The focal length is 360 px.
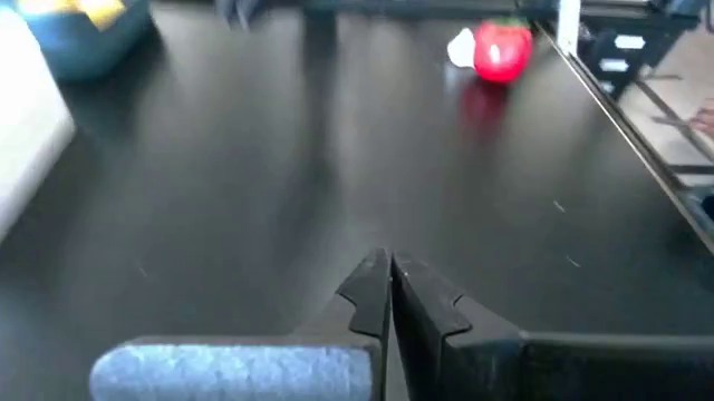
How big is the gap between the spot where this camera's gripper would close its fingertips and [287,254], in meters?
0.178

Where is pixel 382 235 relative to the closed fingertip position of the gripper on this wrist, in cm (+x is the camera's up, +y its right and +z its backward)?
(-0.7, 0.8, -18.3)

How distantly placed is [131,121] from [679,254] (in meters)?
0.521

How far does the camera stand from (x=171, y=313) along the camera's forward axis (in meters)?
0.239

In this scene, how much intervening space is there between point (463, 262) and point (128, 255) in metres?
0.252

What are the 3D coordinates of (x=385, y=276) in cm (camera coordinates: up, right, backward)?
(-1.7, 0.6, -8.2)

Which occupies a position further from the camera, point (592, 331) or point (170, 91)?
point (170, 91)

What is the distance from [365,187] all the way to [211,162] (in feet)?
0.476

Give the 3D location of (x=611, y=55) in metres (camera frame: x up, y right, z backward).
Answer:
(0.258, 0.438, -0.620)

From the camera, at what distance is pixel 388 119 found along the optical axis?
39.3cm

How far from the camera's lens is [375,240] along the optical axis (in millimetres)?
289

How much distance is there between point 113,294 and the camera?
9.61 inches

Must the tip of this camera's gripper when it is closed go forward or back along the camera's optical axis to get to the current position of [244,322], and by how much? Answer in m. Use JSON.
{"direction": "forward", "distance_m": 0.129}

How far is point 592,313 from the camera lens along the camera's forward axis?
0.853 feet

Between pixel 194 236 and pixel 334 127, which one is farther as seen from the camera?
pixel 334 127

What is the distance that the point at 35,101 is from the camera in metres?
0.295

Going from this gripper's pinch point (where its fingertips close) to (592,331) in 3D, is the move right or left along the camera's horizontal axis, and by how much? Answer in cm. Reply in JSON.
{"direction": "right", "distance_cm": 15.4}

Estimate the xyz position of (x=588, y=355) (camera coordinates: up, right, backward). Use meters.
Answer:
(-0.015, 0.022, -0.035)

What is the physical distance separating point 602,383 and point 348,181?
0.981 ft

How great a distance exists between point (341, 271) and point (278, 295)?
0.049 meters

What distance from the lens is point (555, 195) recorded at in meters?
0.336

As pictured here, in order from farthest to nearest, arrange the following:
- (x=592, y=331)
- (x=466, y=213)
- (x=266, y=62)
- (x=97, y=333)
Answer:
1. (x=266, y=62)
2. (x=466, y=213)
3. (x=592, y=331)
4. (x=97, y=333)

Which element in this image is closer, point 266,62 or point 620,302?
point 620,302

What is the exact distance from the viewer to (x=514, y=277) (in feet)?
0.902

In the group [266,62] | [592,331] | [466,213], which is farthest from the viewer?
[266,62]

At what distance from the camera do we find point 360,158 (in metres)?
0.350

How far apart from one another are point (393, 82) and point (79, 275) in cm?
36.5
